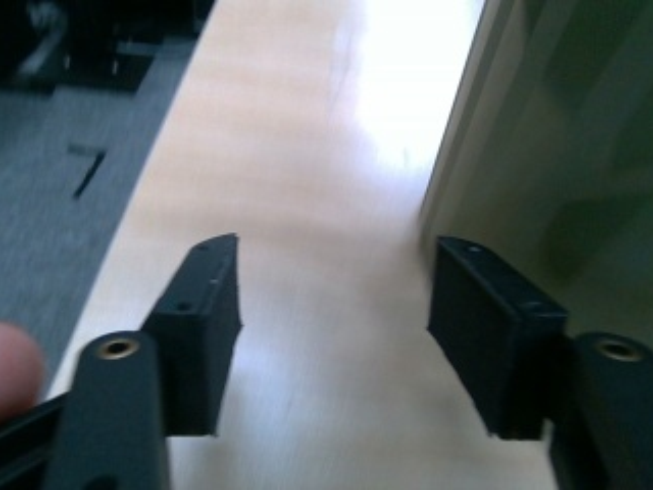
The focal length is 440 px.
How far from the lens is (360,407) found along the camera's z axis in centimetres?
12.9

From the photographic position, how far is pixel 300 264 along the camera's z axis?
15.6cm

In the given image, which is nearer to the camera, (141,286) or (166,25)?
(141,286)

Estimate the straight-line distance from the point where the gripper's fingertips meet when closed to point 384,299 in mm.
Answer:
43

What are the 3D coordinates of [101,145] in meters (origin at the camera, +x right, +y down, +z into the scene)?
(-0.563, -0.247, 1.066)

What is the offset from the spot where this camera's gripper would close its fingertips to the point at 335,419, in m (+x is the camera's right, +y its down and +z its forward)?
(0.000, 0.042, 0.012)

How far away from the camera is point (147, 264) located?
0.15 m

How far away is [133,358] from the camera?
6.2 centimetres

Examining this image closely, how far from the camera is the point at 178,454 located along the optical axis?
0.377 feet

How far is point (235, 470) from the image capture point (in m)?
0.12

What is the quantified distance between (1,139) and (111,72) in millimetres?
345

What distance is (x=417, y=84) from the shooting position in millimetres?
233

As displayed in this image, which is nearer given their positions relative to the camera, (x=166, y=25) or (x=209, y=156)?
(x=209, y=156)

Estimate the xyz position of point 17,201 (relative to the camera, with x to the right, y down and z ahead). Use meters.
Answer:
(-0.687, -0.098, 0.934)

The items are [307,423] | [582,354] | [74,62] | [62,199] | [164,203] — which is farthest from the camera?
[74,62]

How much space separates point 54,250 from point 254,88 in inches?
33.65

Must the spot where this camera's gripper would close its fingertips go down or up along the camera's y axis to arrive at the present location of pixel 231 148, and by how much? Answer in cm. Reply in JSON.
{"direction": "up", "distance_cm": 4.9}

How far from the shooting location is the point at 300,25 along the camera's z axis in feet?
0.84

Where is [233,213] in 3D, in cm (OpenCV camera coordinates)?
(-3.5, -1.2, 16.5)

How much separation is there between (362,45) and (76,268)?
82.6 cm

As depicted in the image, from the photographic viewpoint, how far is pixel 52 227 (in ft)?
2.98

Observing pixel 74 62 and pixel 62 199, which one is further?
pixel 74 62

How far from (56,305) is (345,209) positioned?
839 mm

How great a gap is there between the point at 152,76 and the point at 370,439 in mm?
1348

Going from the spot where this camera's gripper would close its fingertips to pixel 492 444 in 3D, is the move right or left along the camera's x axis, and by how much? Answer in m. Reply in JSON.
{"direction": "right", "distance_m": 0.045}

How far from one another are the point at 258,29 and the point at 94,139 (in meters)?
1.00

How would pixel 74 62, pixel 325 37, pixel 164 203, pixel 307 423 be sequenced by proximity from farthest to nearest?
pixel 74 62 > pixel 325 37 > pixel 164 203 > pixel 307 423
